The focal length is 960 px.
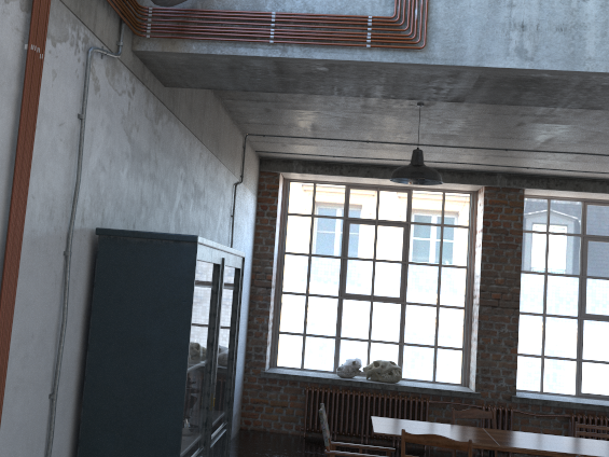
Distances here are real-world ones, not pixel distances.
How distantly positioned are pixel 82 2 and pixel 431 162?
29.3 ft

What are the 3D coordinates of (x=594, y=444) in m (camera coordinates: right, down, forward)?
(2.57, 1.91, 9.03)

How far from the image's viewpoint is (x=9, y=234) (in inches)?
150

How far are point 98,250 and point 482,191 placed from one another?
9.71 m

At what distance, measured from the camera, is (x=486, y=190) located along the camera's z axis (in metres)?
13.9

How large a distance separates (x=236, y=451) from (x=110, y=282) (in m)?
7.31

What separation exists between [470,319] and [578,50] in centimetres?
921

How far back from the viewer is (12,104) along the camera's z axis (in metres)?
3.81

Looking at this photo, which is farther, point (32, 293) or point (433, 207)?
point (433, 207)

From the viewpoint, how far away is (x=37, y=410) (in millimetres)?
4493

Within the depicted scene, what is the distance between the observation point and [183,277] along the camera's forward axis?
5.10m

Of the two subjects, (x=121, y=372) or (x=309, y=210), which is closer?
(x=121, y=372)

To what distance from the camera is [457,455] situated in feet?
44.1

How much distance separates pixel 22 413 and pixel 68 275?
0.74m

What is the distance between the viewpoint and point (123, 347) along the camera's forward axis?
510cm

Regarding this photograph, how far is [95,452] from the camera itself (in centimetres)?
507

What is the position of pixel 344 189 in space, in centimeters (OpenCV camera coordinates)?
(60, -61, 1480)

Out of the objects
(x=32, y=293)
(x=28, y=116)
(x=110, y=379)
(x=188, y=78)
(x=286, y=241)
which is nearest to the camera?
(x=28, y=116)

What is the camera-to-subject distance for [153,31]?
5.71 meters

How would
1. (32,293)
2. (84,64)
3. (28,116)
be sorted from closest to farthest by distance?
(28,116) → (32,293) → (84,64)

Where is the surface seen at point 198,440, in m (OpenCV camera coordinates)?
(-0.65, 1.30, 5.95)

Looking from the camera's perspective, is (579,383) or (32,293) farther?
(579,383)

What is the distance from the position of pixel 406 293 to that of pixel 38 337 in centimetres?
1060
